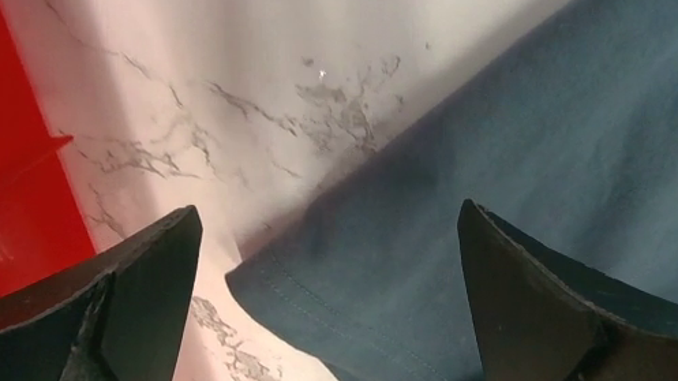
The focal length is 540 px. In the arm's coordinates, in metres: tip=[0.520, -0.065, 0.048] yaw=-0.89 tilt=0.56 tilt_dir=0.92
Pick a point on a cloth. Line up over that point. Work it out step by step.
Cloth: at (607, 135)
Going straight down, the gripper lands at: (339, 180)
Error right in the picture ≈ 0.082 m
Error up in the picture ≈ 0.017 m
Picture right, in the arm's axes = (cos(yaw), sin(yaw)) = (cos(-0.89), sin(-0.89)) = (0.629, -0.777)
Picture up, in the arm's axes = (-sin(yaw), cos(yaw)) = (0.777, 0.629)
Move = error right × picture right + error up × picture up = 0.082 × (0.629, -0.777) + 0.017 × (0.777, 0.629) = (0.065, -0.053) m
Goal = tip + move = (0.520, -0.065) + (0.065, -0.053) = (0.585, -0.118) m
Length of the move = √(0.065² + (-0.053)²) = 0.084 m
Lined up before moving (within 0.02 m)? 0.084 ≥ 0.02, so no
